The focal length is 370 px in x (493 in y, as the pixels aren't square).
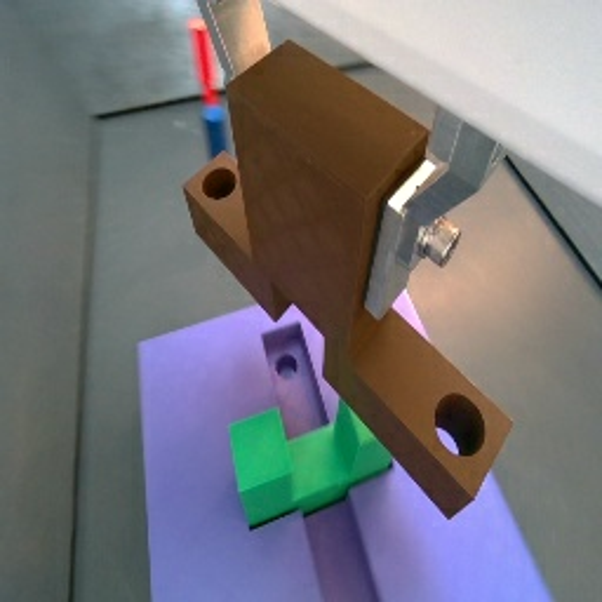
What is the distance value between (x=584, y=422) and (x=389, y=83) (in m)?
0.443

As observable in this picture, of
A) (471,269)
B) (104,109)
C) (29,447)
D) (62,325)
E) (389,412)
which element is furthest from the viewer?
(104,109)

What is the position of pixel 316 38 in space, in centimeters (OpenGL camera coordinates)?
(3.6, 31.6, -58.1)

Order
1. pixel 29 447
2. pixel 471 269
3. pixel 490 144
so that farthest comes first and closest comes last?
pixel 471 269, pixel 29 447, pixel 490 144

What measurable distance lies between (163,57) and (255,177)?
49.3 cm

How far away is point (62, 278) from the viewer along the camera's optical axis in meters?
0.369

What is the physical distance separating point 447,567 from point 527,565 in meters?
0.050

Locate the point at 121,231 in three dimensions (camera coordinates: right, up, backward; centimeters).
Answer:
(-20.5, 6.4, -43.5)

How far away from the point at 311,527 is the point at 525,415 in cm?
21.4

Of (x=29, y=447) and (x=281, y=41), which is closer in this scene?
(x=29, y=447)

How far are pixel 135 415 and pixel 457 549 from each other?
0.269m

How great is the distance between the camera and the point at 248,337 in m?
0.304

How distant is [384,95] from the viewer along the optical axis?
22.39 inches

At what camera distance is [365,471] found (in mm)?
243

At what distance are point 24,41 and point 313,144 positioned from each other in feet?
1.805

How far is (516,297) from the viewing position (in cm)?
39.0

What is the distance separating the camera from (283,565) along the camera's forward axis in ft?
0.748

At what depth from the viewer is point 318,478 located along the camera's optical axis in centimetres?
24.3

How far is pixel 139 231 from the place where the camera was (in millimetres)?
435

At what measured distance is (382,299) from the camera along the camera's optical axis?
0.136 meters

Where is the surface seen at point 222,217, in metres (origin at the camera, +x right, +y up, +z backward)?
(-0.040, 0.037, -0.208)

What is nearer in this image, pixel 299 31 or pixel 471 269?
pixel 471 269

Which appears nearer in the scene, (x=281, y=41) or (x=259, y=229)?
(x=259, y=229)
